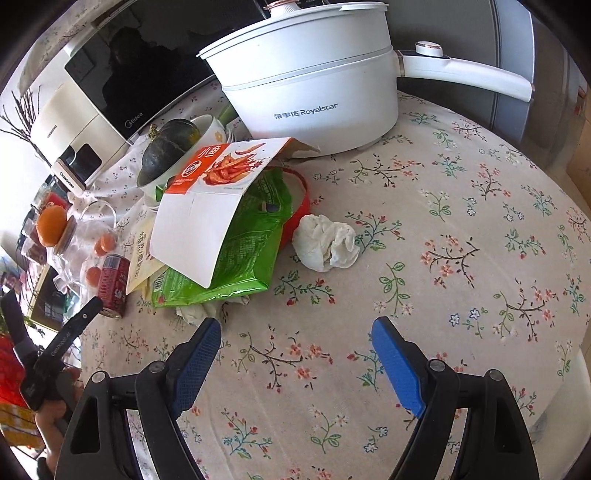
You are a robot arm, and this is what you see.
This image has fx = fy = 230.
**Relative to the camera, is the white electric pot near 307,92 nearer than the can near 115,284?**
yes

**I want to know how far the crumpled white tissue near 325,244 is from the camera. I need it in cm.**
Somewhere near 17 cm.

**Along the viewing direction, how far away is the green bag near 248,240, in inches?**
Approximately 6 in.

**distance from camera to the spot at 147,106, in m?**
Around 0.26 m.

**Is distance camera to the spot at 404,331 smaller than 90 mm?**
no

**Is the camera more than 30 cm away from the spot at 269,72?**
no

